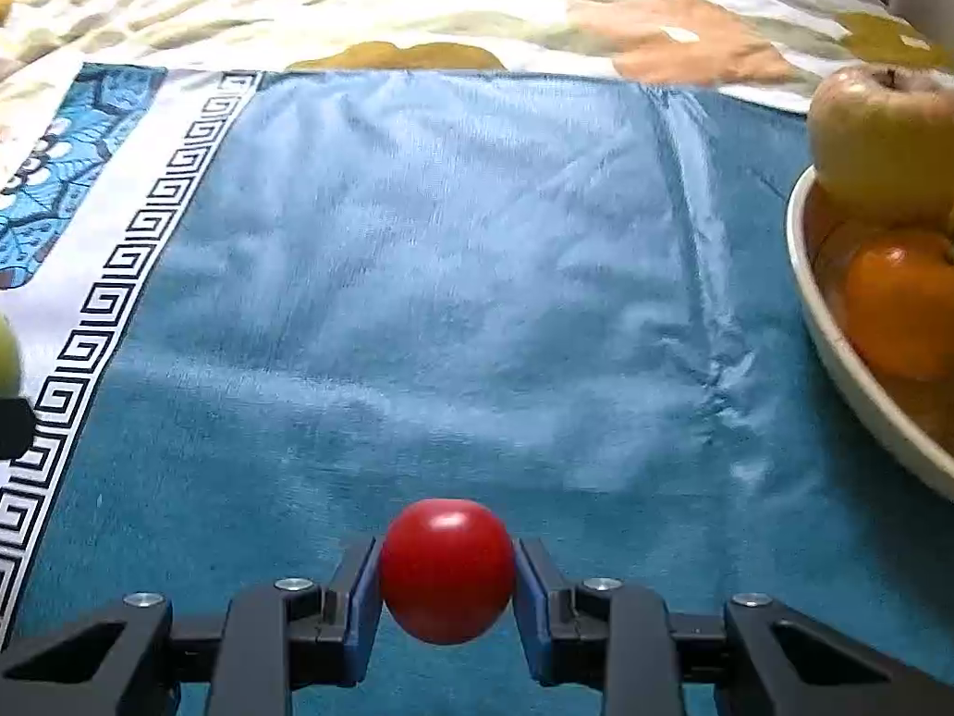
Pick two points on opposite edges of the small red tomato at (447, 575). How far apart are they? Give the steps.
Physical size ≈ 2.9 cm
Edges: (447, 499), (447, 644)
Apparent size = 644 - 499 = 145 px
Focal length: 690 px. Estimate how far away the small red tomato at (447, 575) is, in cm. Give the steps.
Distance from the camera = focal length × physical size / apparent size = 690 × 2.9 / 145 = 13.8 cm
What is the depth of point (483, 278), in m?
0.271
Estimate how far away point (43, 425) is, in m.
0.236
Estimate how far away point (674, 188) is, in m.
0.301
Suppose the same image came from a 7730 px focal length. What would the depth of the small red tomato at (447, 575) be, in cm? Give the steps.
Distance from the camera = focal length × physical size / apparent size = 7730 × 2.9 / 145 = 154.6 cm
